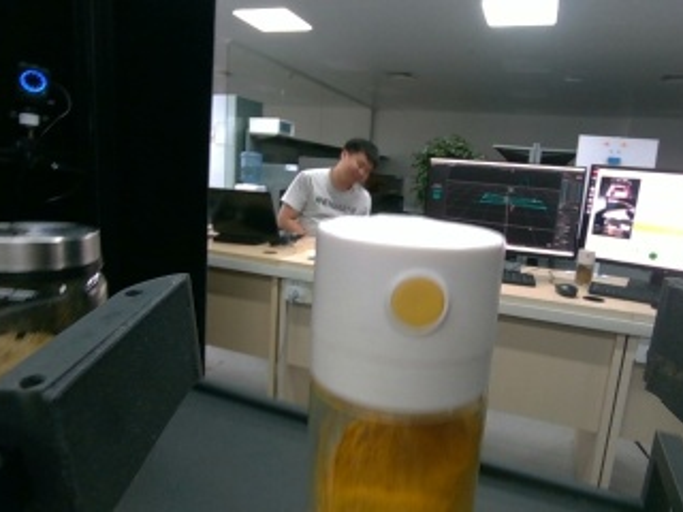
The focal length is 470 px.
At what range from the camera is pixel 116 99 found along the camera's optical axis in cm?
136.6

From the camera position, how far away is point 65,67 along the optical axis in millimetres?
1313

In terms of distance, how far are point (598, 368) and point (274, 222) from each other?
4.441 feet

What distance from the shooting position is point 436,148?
138.26 inches

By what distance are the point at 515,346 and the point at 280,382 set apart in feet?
3.210

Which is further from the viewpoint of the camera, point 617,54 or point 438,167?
point 617,54

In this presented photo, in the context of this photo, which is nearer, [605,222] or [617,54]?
[605,222]

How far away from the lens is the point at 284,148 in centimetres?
535.9

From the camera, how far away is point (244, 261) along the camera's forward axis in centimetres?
178.5

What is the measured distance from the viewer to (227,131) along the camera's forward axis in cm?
508.1

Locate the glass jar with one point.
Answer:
[26,293]

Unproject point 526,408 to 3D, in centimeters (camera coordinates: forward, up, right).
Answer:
(133.3, -45.2, 54.7)

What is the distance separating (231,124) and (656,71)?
4098mm

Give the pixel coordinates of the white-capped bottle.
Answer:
(406, 361)

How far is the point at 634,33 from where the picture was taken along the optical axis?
10.754 feet

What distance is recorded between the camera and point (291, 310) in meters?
1.813

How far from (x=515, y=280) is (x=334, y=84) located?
4186 millimetres

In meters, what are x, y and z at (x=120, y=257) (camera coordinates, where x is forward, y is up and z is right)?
(1.437, -0.003, -0.654)

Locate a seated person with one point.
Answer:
[336, 193]

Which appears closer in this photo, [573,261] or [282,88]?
[573,261]
